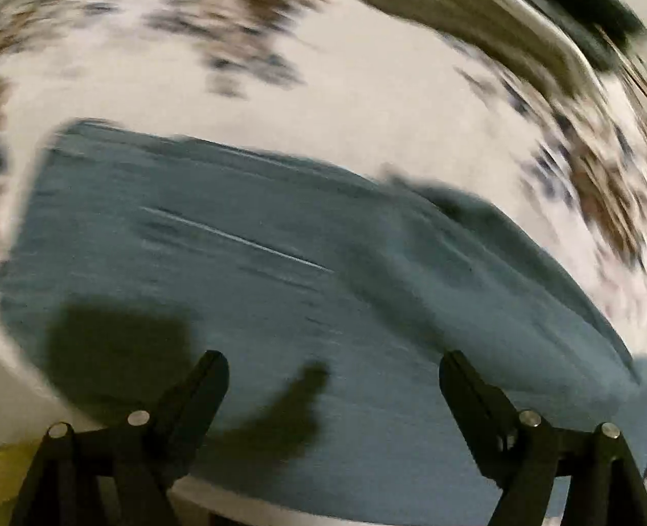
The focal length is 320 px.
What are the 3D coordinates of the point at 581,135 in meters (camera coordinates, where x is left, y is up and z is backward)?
(-0.351, 0.179, -0.297)

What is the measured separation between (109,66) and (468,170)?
0.359m

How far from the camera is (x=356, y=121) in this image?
0.779 feet

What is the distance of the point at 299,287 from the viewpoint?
187mm

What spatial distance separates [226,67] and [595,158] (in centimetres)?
45.8

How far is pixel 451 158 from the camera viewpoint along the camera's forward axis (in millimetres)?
247

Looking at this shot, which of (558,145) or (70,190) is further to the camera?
(558,145)

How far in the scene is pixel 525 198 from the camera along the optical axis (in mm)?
254

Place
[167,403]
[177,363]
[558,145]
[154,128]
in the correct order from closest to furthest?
[167,403], [177,363], [154,128], [558,145]

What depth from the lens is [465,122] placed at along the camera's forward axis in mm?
260

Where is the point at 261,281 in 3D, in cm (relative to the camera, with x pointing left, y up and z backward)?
(3.7, -1.1, -18.4)

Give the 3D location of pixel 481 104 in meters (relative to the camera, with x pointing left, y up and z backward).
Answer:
(-0.164, 0.168, -0.271)

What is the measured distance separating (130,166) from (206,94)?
8.6cm

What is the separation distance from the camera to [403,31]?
0.280 metres

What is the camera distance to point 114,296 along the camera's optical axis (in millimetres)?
165

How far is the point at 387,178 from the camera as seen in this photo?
232 mm

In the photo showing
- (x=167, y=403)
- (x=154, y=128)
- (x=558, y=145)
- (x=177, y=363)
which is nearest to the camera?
(x=167, y=403)

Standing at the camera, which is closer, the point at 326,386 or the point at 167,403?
the point at 167,403

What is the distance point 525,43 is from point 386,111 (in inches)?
9.37

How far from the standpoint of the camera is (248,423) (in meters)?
0.162

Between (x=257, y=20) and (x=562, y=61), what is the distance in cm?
36.9

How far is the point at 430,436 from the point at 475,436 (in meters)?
0.117

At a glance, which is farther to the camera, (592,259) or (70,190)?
(592,259)
